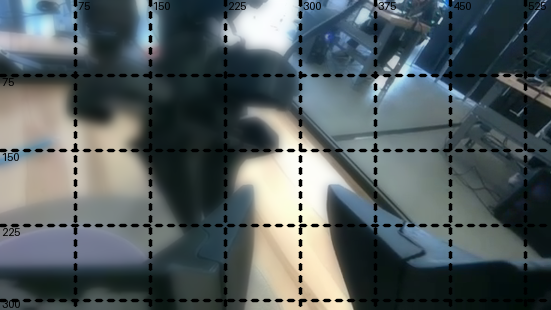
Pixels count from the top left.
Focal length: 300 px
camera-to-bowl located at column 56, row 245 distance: 9.7 inches
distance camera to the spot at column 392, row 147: 105.2 inches
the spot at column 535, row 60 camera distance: 113.1 inches
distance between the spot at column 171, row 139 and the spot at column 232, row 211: 5.2 inches
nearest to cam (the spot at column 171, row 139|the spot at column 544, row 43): The spot at column 171, row 139
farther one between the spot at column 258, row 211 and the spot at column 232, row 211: The spot at column 258, row 211
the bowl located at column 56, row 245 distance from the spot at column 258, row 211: 9.8 inches
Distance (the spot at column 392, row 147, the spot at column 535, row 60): 65.3 inches
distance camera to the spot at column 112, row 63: 20.8 inches
